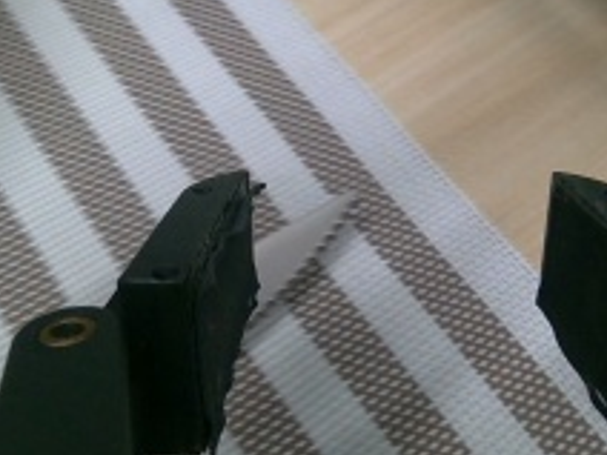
Question: what is distance of the point at (167, 133) to the camera
Reply in plain English.
Answer: The distance between the camera and the point at (167, 133) comes out to 0.142 m.

Question: Let me know the depth of the point at (574, 238). Reply in plain English.
Answer: In camera coordinates, the point at (574, 238) has a depth of 0.088 m.

Question: Need the closer of the point at (261, 413) and the point at (216, 267) to the camera. Reply in plain English.
Answer: From the camera's viewpoint, the closer of the point at (261, 413) and the point at (216, 267) is the point at (216, 267).

Question: Estimate the camera's range to the point at (261, 416). Reply in plain English.
Answer: The picture puts the point at (261, 416) at a depth of 0.119 m.

